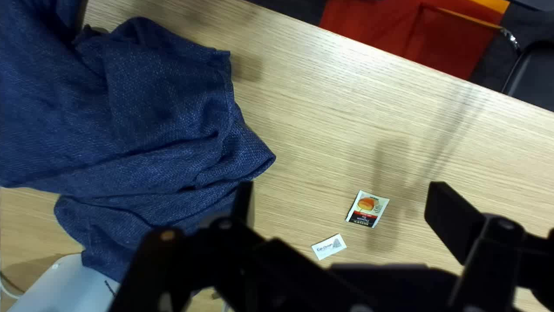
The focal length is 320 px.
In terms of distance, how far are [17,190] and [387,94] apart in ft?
2.012

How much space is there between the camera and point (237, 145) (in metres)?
0.426

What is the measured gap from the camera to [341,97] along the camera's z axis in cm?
48.2

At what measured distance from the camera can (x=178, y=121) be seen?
0.394 metres

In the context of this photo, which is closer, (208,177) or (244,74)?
(208,177)

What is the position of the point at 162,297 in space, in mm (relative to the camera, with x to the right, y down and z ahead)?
(-30, 36, 83)

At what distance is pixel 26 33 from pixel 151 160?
8.30 inches

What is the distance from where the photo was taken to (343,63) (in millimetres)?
461

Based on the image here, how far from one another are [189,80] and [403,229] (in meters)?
0.452

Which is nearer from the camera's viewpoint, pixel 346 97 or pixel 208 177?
pixel 208 177

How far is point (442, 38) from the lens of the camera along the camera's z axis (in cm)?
111.8

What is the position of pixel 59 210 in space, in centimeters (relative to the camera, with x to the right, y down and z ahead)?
(-35.1, 8.8, 52.0)

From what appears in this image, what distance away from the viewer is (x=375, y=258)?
614 millimetres

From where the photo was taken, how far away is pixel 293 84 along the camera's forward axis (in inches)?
18.58

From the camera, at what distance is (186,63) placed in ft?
1.363

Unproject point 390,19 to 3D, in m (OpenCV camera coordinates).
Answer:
(0.388, -0.467, 1.094)

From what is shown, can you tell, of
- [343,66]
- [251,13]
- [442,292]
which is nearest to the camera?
[442,292]

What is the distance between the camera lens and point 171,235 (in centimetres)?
10.7

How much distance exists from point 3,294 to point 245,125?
58.1 cm

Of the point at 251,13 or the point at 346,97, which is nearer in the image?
the point at 251,13

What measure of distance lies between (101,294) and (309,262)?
0.576 metres

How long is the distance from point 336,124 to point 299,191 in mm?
132

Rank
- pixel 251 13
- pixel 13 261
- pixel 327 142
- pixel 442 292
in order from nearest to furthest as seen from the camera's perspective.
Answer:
1. pixel 442 292
2. pixel 251 13
3. pixel 327 142
4. pixel 13 261
